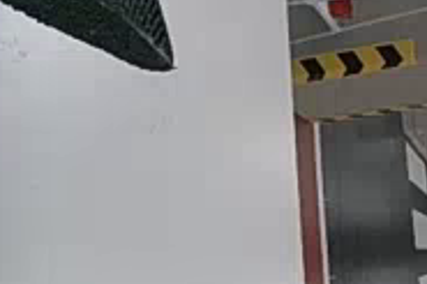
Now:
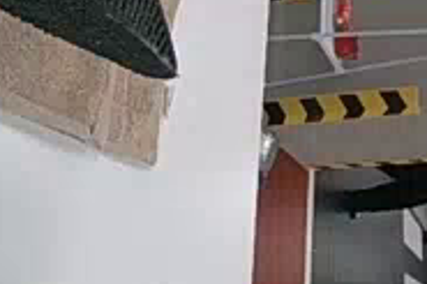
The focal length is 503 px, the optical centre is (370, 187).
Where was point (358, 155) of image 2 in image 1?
[360, 107]
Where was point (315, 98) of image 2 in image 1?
[314, 58]
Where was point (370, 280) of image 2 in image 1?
[380, 219]
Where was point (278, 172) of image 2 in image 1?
hidden
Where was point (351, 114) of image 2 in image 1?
[351, 70]
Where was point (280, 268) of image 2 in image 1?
hidden
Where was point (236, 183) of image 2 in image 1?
[284, 188]
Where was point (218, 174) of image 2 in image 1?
[272, 186]
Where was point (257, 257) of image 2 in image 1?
hidden
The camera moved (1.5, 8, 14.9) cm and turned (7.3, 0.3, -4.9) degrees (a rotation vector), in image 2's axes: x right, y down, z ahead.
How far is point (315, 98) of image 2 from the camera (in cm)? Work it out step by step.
Match in image 1: (314, 58)
Lens distortion: small
Without the rotation = (314, 58) rotated by (-7.3, -0.3, 4.9) degrees = (321, 120)
Shift in y = 120 - 98 = 22 px
Pixels from centre = 120 - 187 = -67 px
Depth = (focal length * move down - pixels from centre * move ahead) / shift = (503 * 8 - (-67) * 14.9) / 22 = (4024 - (-998.3)) / 22 = 5022.3 / 22 = 228.3 cm
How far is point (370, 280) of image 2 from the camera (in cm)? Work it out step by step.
Match in image 1: (380, 219)
Lens distortion: small
Without the rotation = (380, 219) rotated by (-7.3, -0.3, 4.9) degrees = (372, 285)
Shift in y = 285 - 280 = 5 px, too small to triangulate
Depth ~ 472.9 cm
